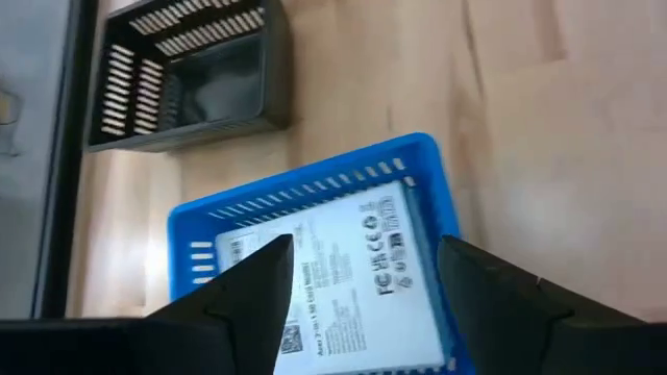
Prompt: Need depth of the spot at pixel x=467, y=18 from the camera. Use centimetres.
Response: Somewhere near 20.4 cm.

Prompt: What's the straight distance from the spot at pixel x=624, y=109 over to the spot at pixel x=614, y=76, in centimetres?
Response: 1.8 cm

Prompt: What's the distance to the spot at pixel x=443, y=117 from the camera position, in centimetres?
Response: Close to 19.8 cm.

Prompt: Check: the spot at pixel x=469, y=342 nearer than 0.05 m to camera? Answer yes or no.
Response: no

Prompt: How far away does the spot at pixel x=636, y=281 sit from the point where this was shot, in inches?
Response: The camera is 5.9 in from the spot at pixel x=636, y=281.

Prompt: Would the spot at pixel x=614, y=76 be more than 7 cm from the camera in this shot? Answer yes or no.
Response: yes

